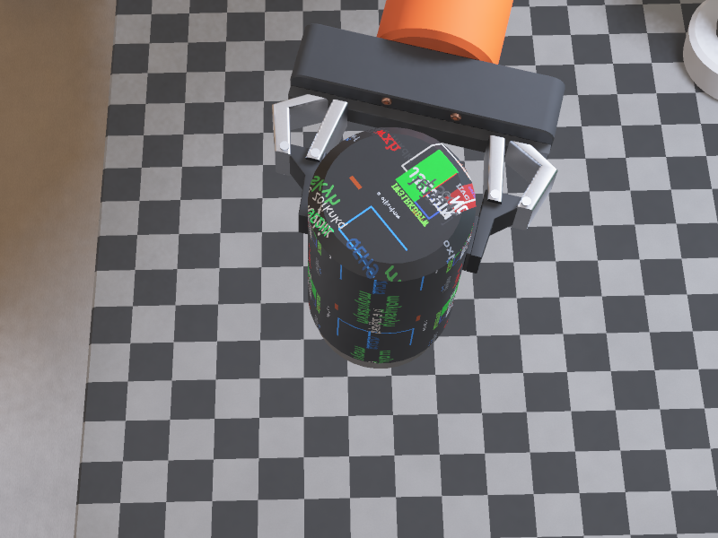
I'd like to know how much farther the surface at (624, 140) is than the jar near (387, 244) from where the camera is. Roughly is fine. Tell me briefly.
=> By about 21 inches.
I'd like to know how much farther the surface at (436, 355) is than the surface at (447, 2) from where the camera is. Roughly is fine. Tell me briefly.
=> By about 14 inches.
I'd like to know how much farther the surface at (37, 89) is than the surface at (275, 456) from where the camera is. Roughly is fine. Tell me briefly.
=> By about 49 inches.
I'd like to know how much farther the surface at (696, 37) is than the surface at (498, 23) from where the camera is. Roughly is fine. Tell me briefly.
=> By about 17 inches.
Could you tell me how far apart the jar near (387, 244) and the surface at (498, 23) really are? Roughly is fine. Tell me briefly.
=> I'd say 6 inches.
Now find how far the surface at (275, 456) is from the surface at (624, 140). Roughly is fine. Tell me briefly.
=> roughly 15 inches
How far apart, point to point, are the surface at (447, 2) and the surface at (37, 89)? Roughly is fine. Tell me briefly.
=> It comes to 64 inches.
